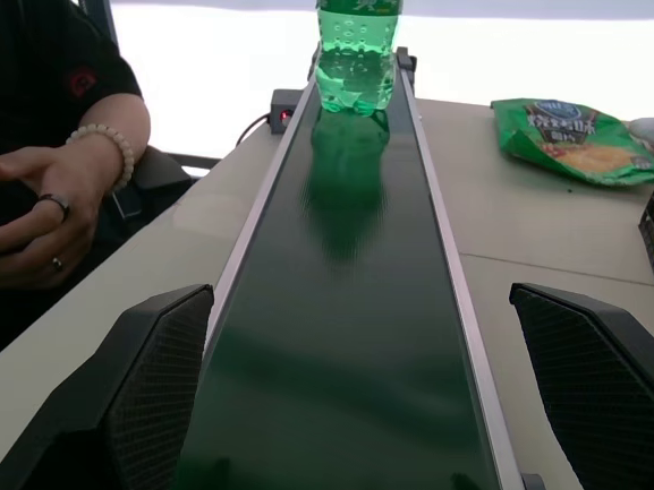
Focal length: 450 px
Query: Along the optical axis, what's the offset from the spot at <264, 456> to the belt at pixel <345, 357>, in inches?
Result: 1.2
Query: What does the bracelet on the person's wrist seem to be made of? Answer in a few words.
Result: Pale round beads
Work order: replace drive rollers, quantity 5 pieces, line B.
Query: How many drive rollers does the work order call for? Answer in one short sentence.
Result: The work order calls for 5 pieces.
Query: Find out if the spot at <101, 346> is farther than 4 inches from the camera
(yes/no)
Result: no
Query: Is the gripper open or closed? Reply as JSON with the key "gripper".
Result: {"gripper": "open"}
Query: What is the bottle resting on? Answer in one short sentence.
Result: The bottle is on the far end of the conveyor belt.
